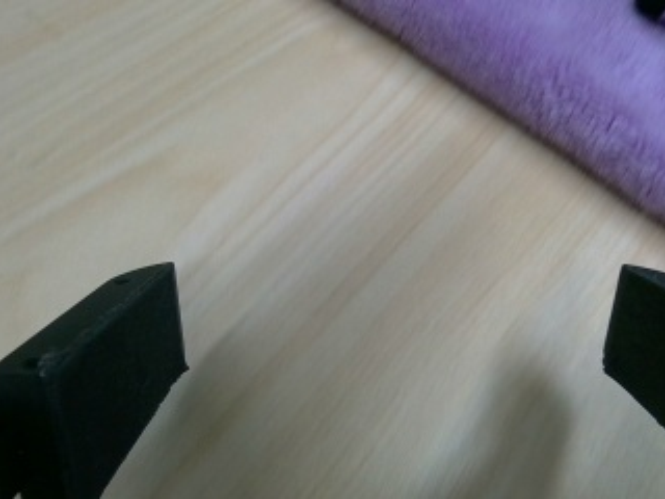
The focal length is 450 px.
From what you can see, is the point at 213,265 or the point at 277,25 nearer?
the point at 213,265

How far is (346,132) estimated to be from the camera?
5.38 inches

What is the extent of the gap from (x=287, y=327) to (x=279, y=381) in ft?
0.04

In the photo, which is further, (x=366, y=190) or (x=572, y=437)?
(x=366, y=190)

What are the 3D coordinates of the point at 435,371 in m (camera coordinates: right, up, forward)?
(0.025, -0.029, 0.106)

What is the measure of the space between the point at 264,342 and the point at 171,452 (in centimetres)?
3.0

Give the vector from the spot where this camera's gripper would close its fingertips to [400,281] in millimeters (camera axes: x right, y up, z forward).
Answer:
(2, -2, 4)

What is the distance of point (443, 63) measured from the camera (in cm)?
14.3

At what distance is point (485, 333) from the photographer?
11.1 cm

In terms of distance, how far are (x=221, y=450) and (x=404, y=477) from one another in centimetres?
4.0

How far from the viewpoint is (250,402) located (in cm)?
10.3

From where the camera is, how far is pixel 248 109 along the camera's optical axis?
0.14 meters

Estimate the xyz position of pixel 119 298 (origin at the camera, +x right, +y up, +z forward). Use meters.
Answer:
(-0.033, -0.008, 0.071)

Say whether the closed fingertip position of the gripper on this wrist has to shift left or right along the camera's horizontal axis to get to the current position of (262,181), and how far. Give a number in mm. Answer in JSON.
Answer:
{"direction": "left", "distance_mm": 35}

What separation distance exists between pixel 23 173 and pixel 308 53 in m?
0.09

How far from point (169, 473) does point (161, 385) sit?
1.16 inches

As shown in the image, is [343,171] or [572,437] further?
[343,171]

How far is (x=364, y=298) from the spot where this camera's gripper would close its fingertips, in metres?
0.01

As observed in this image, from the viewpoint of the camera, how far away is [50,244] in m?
0.12

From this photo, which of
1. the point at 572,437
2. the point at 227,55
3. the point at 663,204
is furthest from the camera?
the point at 227,55

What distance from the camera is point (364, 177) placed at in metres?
0.13

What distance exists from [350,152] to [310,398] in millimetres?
70

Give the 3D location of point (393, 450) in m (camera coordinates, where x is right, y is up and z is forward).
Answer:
(0.014, -0.044, 0.099)

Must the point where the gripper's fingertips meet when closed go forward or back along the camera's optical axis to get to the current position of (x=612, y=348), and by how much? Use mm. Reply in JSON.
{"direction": "back", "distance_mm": 28}

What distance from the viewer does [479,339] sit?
11.0 cm

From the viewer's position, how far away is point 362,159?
13.3cm

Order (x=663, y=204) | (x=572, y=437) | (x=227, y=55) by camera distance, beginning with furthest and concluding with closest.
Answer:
(x=227, y=55) → (x=663, y=204) → (x=572, y=437)
